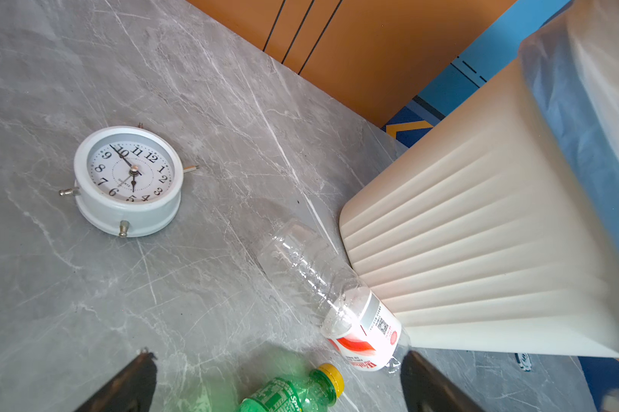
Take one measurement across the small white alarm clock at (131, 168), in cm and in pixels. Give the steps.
True size ≈ 9.1 cm
Endpoints: (105, 231), (147, 131)
Size in pixels = √((147 − 105)² + (231 − 131)²) = 108 px
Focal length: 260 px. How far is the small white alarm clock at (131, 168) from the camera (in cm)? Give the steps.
Distance = focal length × true size / size in pixels = 260 × 9.1 / 108 = 21.9 cm
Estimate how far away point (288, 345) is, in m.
0.270
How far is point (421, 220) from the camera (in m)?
0.246
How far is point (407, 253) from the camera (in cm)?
26.4
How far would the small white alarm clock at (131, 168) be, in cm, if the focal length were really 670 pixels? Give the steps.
Distance = focal length × true size / size in pixels = 670 × 9.1 / 108 = 56.5 cm
